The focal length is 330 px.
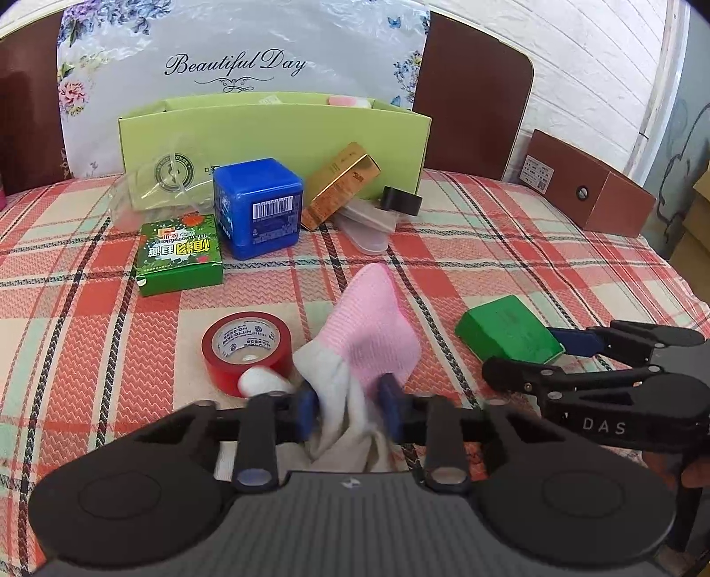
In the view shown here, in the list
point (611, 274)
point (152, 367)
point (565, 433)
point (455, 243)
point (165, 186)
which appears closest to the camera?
point (565, 433)

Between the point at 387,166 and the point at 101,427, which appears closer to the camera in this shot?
the point at 101,427

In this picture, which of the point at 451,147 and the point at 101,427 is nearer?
the point at 101,427

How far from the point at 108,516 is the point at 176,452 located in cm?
2.5

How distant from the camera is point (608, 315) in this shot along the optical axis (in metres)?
0.28

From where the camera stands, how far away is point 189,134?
0.22 meters

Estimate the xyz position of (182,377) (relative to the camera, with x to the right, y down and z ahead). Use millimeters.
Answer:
(-91, 42, 158)

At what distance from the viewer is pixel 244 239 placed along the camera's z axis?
22.0 centimetres

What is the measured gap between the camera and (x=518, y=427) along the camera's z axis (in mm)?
82

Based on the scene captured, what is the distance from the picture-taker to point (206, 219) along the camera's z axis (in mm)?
229

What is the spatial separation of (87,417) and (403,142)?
31.8 cm

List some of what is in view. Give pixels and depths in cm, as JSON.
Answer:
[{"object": "gold box", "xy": [342, 182], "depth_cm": 25.7}, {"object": "open light-green box", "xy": [275, 133], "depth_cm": 24.2}, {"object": "black tape roll", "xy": [402, 200], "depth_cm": 28.6}, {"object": "green patterned box", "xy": [180, 255], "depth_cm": 19.8}, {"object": "white sock", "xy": [260, 382], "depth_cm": 13.1}, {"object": "blue cube box", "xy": [258, 204], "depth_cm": 20.8}]

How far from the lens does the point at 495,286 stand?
0.892ft

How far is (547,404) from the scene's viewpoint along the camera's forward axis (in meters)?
0.13

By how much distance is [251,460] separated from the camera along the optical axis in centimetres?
6.5

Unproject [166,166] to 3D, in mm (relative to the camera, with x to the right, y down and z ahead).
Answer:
(-155, -113, 230)

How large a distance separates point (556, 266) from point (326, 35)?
0.39 metres

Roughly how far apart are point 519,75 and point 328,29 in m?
0.31
